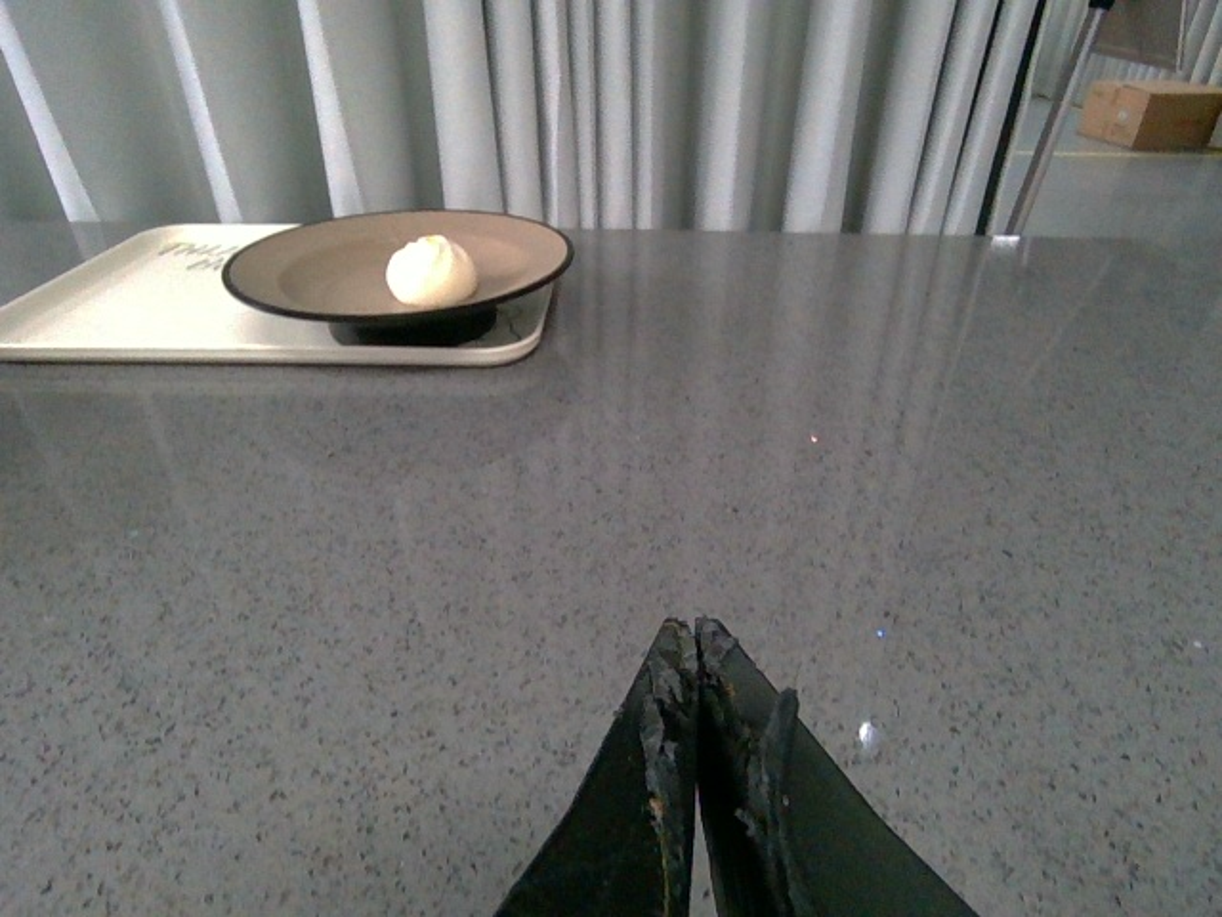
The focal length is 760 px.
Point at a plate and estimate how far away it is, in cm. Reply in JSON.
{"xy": [319, 272], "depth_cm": 53.1}
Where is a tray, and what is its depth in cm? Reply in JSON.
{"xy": [149, 300], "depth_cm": 56.4}
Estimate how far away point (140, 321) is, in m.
0.53
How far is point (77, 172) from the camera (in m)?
0.72
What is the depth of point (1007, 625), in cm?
28.7
